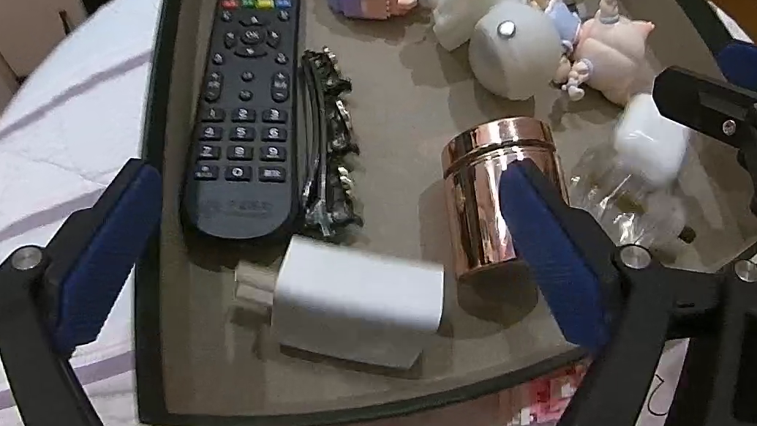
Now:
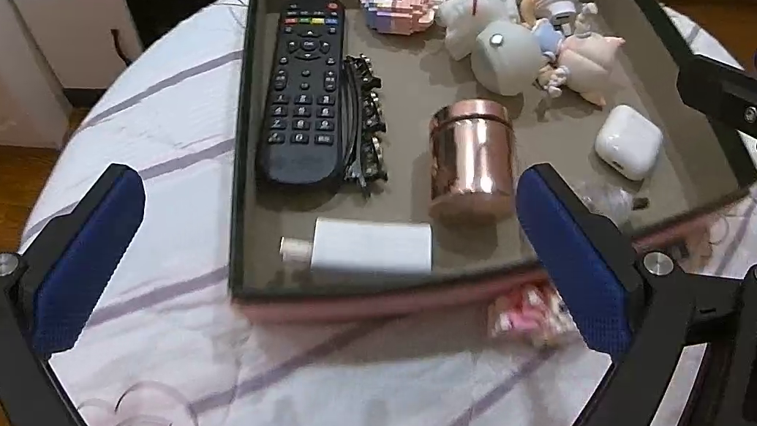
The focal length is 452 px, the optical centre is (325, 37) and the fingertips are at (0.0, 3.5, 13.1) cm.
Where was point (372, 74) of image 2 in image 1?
[339, 74]
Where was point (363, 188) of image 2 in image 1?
[328, 238]
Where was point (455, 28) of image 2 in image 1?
[448, 11]
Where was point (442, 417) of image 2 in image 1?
out of view
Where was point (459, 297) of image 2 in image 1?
[468, 397]
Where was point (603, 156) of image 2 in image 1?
[624, 164]
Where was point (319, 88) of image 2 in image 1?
[266, 98]
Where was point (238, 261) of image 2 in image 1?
[152, 356]
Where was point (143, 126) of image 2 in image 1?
[47, 149]
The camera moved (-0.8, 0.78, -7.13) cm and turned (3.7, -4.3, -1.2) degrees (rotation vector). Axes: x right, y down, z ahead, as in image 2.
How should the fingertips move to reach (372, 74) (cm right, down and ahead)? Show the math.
Match in image 1: (339, 74)
Lens distortion: small
Corrected for the turn = (339, 74) rotated by (-3.7, 4.3, 1.2) degrees = (372, 105)
Parallax in y = 105 - 74 = 31 px
Pixels from centre = 105 - 37 = 68 px
Depth = (focal length * move down - pixels from centre * move ahead) / parallax = (452 * 0.78 - 68 * (-7.13)) / 31 = (352.56 - (-484.84)) / 31 = 837.4 / 31 = 27.0 cm
Right of the camera = (x - centre x) * depth / focal length = (372 - 325) * 27.0 / 452 = 2.8 cm
Down from the camera = (y - centre y) * depth / focal length = (74 - 37) * 27.0 / 452 = 2.2 cm
Offset = (right, down, depth) - fingertips = (2.8, 2.2, 27.0) - (0.0, 3.5, 13.1) = (2.8, -1.3, 13.9) cm
Would closing now pinch that exact spot? no
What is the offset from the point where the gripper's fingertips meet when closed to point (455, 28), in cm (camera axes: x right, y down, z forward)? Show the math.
Match in image 1: (448, 11)
Lens distortion: small
Corrected for the turn = (448, 11) rotated by (-3.7, 4.3, 1.2) degrees = (485, 43)
Parallax in x = 485 - 455 = 30 px
Pixels from centre = 485 - 325 = 160 px
Depth = (focal length * move right - pixels from centre * move ahead) / parallax = (452 * (-0.8) - 160 * (-7.13)) / 30 = (-361.6 - (-1140.8)) / 30 = 779.2 / 30 = 26.0 cm
Right of the camera ~ 7.6 cm
Down from the camera ~ -0.6 cm
Offset = (right, down, depth) - fingertips = (7.6, -0.6, 26.0) - (0.0, 3.5, 13.1) = (7.6, -4.1, 12.9) cm
Would closing now pinch that exact spot? no
